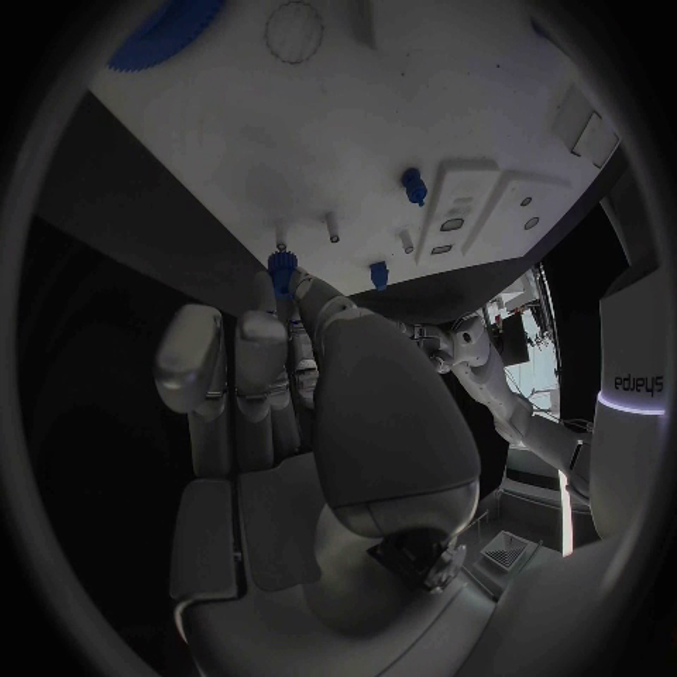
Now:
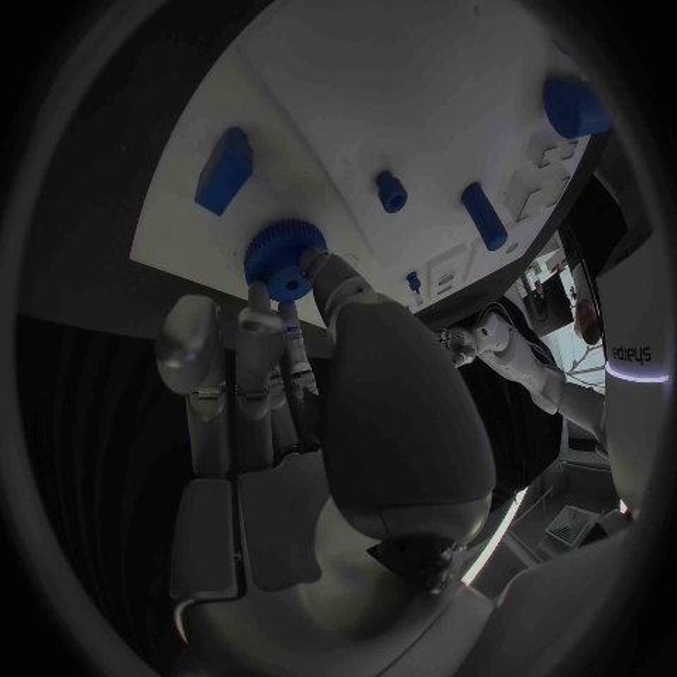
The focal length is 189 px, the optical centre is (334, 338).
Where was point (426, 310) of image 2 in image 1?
[401, 289]
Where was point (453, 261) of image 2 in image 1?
[476, 183]
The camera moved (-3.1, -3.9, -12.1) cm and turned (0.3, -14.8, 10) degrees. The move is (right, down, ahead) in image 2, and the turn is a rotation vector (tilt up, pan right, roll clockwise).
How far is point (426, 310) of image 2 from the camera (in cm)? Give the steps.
In image 1: (401, 289)
Lens distortion: too large to triangulate
Depth: about 37.9 cm
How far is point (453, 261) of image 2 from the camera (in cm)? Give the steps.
In image 1: (476, 183)
Lens distortion: too large to triangulate
Depth: about 19.4 cm
